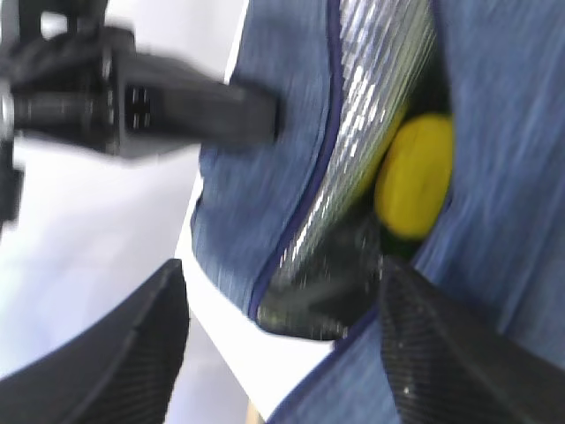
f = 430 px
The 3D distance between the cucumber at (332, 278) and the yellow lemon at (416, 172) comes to 3 inches.
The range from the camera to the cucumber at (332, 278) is 9 inches.
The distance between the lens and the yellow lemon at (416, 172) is 8 inches.
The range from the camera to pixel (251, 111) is 7 inches.
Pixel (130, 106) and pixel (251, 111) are 2 inches apart.
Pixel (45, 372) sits 3 inches from the camera.
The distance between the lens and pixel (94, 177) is 24 inches.
